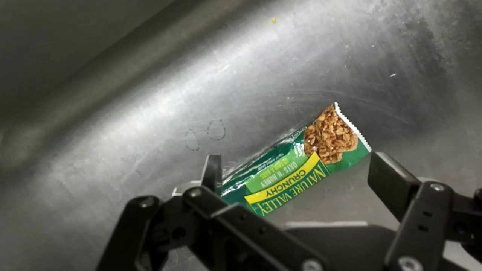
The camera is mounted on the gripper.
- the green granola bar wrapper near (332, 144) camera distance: 21.8 cm.
